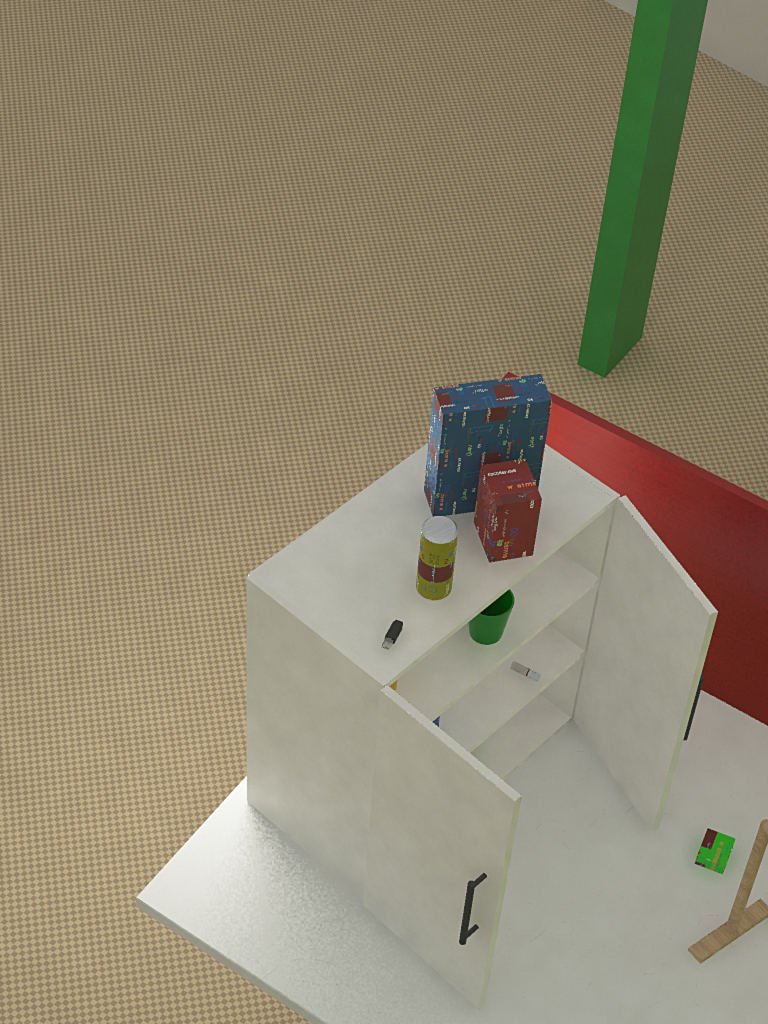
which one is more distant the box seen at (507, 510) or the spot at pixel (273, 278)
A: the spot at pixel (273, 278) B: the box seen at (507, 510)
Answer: A
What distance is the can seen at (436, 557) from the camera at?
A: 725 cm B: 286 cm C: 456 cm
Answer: B
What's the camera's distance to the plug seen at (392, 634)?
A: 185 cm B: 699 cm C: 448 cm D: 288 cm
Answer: D
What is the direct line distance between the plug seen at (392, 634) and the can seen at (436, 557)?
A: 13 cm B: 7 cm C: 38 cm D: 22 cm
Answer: A
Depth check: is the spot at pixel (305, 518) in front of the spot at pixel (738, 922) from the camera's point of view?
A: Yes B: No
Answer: B
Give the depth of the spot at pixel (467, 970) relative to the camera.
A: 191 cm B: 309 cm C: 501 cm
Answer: B
